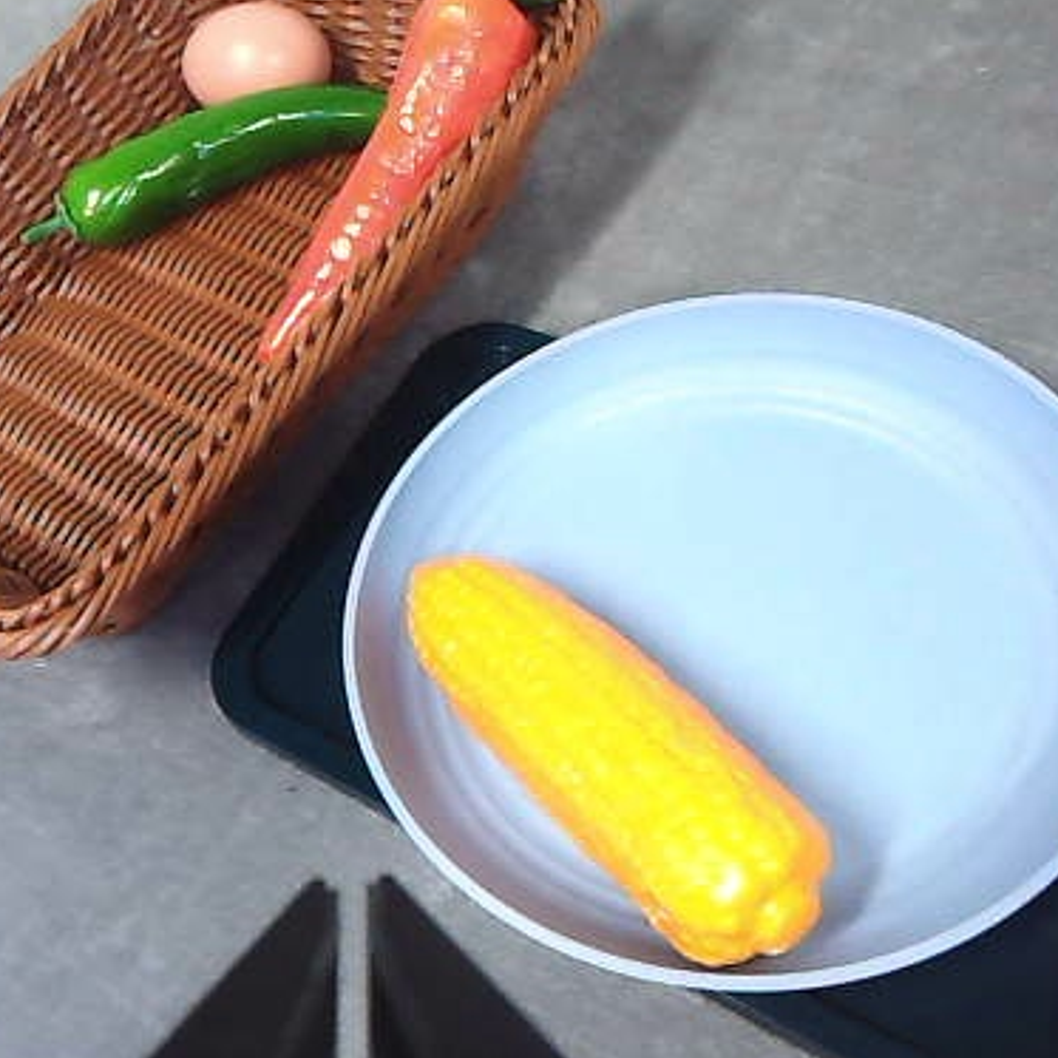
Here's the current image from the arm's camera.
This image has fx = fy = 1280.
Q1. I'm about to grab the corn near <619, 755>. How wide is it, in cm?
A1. approximately 4.4 cm

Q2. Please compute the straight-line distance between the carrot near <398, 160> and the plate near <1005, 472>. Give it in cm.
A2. approximately 20.2 cm

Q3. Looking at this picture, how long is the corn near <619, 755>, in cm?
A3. approximately 13.6 cm

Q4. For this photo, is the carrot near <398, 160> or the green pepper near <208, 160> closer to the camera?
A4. the carrot

